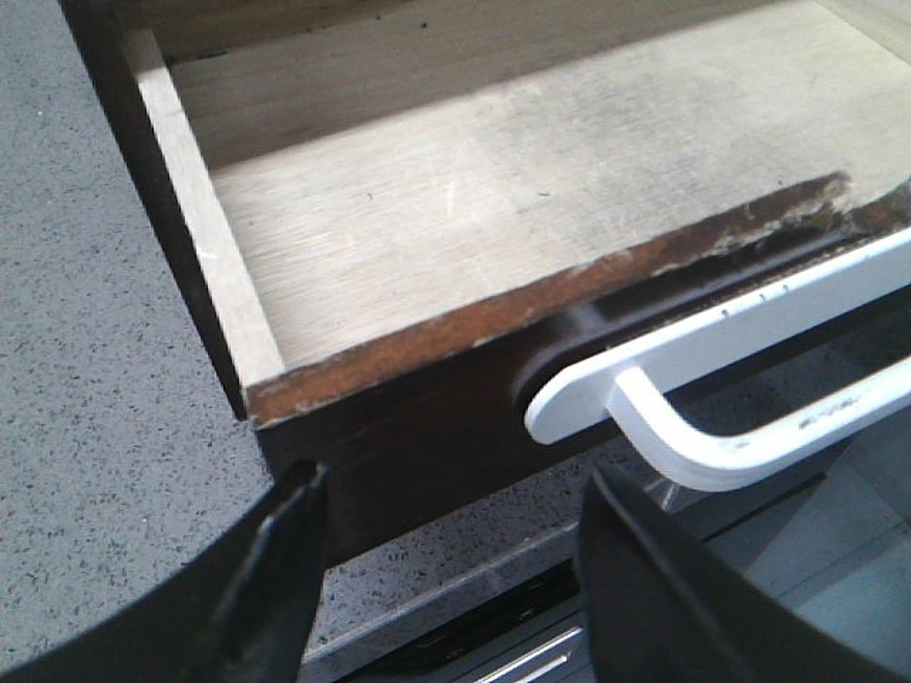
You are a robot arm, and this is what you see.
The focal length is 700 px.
**Forward gap along the approach axis between gripper tips and the pale wooden board at pixel (245,326)?
[A] 9.5 cm
[B] 2.1 cm
[C] 4.5 cm**
C

**Q: in the gripper's own frame, how should the end effector translate to align with the pale wooden board at pixel (245,326)?
[A] 4.5 cm left, 1.6 cm up
[B] 4.5 cm right, 1.6 cm up**
A

**Which one is the hand closer to, the drawer at pixel (416,202) or the white handle at pixel (701,461)?
[A] the white handle
[B] the drawer**
A

